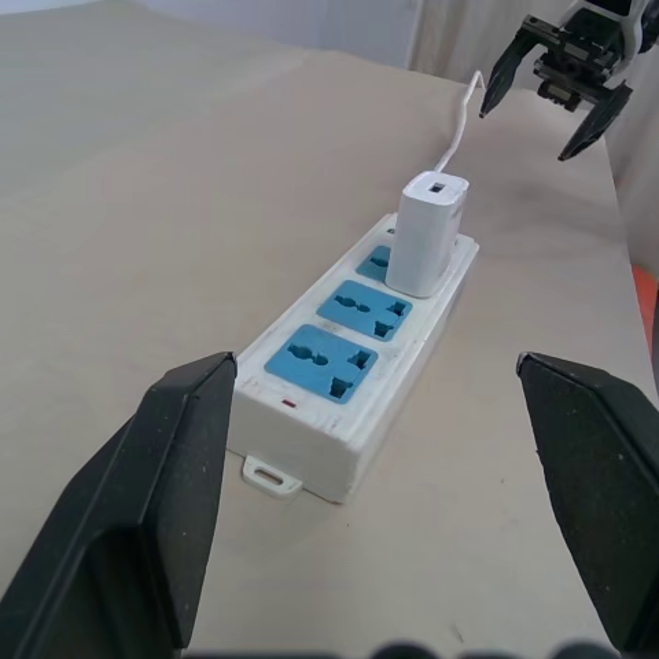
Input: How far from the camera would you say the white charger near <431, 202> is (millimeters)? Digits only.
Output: 220
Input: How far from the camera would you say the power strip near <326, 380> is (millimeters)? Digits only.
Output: 193
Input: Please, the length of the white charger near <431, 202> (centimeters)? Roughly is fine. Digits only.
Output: 6
